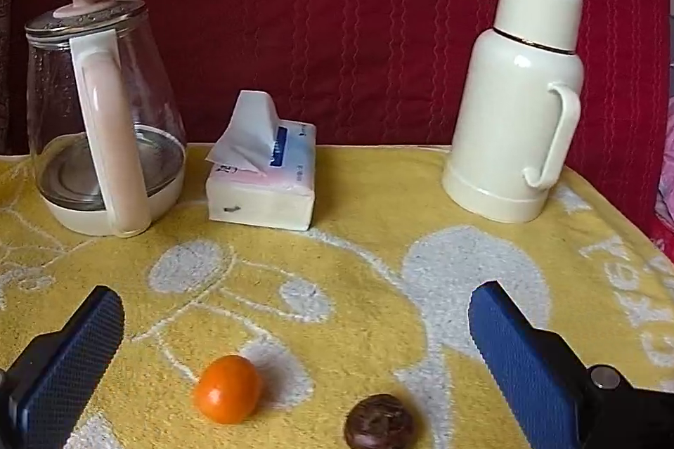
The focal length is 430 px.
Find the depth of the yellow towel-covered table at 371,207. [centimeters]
Estimated at 42.3 centimeters.
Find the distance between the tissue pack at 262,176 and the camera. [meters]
About 0.367 meters.
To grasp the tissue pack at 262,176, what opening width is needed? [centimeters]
Maybe 9.6 centimeters.
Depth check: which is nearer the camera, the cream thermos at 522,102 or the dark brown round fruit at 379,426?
The dark brown round fruit is nearer.
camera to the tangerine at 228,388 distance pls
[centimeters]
Somewhere near 20.9 centimeters.
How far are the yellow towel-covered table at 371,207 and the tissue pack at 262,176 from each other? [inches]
Just about 4.8 inches.
